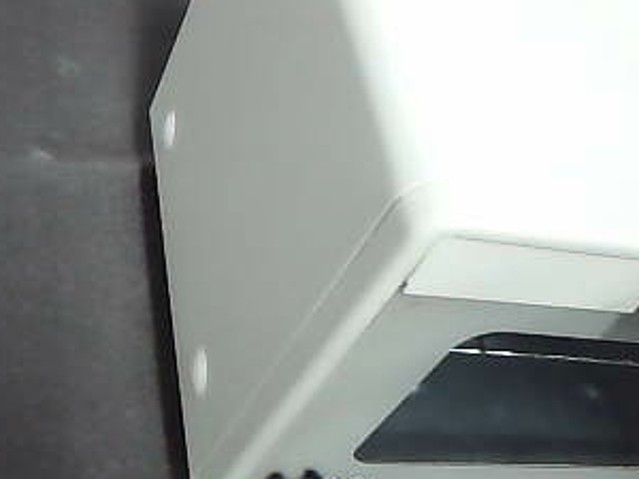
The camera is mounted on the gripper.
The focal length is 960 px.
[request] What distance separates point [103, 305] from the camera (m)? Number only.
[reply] 0.420
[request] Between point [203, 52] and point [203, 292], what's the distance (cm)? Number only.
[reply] 10.2
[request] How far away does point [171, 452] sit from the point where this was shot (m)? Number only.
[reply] 0.389
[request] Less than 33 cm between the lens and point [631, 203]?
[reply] yes
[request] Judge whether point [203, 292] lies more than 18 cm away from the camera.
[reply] yes
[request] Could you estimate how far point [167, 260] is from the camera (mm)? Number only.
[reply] 408
